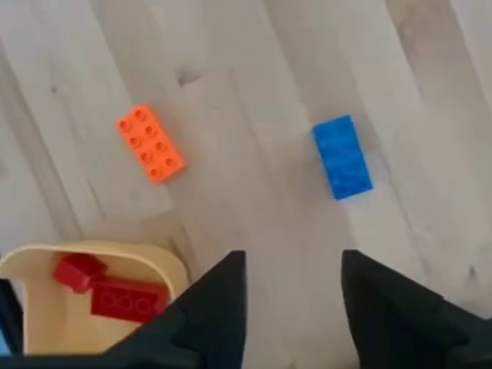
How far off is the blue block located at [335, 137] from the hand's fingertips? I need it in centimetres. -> About 23.0 centimetres from the blue block located at [335, 137].
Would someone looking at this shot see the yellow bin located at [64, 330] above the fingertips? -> No.
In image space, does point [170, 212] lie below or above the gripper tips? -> In the 2D image, point [170, 212] is above the gripper tips.
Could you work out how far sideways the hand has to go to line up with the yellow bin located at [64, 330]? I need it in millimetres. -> I'd say 191 millimetres left.
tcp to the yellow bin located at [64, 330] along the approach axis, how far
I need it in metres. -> Estimated 0.201 metres.
